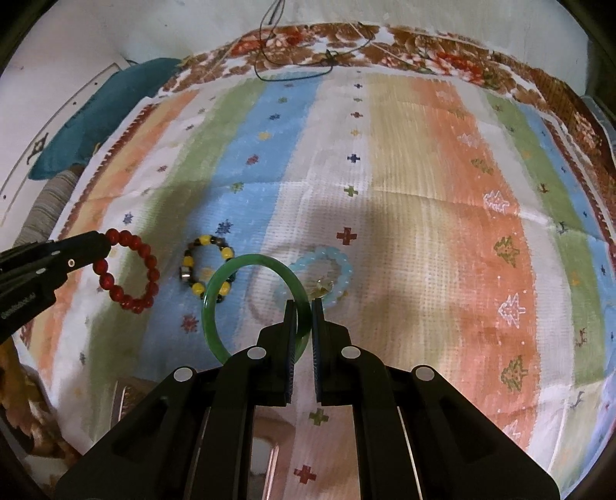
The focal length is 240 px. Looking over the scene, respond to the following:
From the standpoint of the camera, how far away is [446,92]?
355mm

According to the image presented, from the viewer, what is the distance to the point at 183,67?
0.602m

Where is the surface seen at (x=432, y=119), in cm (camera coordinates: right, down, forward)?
(20.8, -22.0, 31.0)

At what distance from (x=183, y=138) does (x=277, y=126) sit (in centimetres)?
19.8

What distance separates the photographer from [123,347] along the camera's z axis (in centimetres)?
19.9

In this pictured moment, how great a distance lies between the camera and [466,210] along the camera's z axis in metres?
0.224

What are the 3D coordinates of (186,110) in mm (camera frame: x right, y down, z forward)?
(-292, -343, 446)

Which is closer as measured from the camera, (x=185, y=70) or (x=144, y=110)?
(x=144, y=110)

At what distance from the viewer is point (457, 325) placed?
0.175 m

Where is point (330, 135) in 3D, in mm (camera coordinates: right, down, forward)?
(33, -166, 310)

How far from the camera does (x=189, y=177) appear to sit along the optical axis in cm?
31.8

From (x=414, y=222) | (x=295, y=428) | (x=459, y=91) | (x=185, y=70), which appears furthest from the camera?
(x=185, y=70)

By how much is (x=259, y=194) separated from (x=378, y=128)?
7.90 inches

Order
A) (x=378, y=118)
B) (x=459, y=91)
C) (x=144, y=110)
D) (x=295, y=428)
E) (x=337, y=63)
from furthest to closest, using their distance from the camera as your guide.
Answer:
(x=144, y=110), (x=337, y=63), (x=459, y=91), (x=378, y=118), (x=295, y=428)

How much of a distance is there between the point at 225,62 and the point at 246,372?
2.788ft

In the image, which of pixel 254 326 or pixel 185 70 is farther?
pixel 185 70

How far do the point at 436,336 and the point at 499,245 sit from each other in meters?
0.132

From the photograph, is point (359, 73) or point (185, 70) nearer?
point (359, 73)

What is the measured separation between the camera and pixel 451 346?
0.166m

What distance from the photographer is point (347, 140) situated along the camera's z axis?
300 mm

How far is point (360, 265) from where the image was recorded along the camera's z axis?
215 mm

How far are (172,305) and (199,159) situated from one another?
0.239 m

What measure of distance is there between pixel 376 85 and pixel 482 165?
10.65 inches
